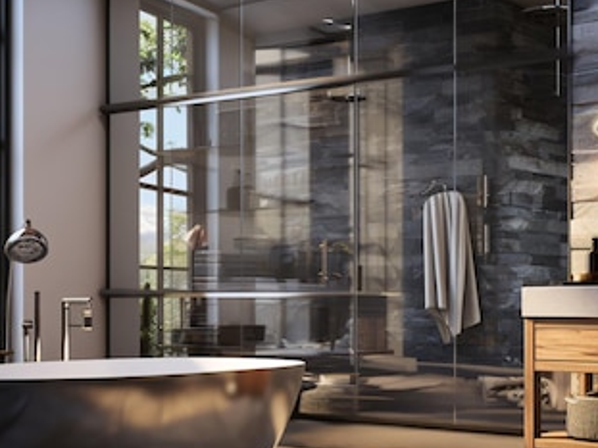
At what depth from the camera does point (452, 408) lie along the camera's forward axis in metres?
5.18

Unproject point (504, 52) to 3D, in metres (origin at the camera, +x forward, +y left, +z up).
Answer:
(5.14, -0.91, 0.76)

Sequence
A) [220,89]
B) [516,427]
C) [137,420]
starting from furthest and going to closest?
1. [220,89]
2. [516,427]
3. [137,420]

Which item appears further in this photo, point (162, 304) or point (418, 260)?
point (162, 304)

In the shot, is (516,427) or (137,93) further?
(137,93)

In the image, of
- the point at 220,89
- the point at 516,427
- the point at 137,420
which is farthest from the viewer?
the point at 220,89

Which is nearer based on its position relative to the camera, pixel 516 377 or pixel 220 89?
pixel 516 377

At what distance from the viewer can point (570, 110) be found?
496 centimetres

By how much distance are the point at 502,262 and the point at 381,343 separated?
2.39ft

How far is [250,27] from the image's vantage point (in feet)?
19.6

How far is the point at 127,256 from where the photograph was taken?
6.43 metres

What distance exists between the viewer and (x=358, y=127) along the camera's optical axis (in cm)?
555

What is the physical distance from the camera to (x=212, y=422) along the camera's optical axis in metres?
4.12

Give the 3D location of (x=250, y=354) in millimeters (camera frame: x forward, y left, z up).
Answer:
(5882, 243, -662)

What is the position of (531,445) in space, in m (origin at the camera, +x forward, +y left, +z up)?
(4.41, -0.89, -0.85)

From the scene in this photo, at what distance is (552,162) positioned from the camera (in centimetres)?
498

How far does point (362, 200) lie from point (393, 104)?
47 cm

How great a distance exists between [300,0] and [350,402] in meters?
2.00

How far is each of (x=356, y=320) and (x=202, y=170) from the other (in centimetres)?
121

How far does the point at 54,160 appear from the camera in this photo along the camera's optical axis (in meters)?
6.29

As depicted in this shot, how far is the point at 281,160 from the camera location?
5808mm

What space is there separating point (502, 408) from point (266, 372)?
1270 millimetres

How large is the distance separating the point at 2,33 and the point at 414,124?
7.46 feet
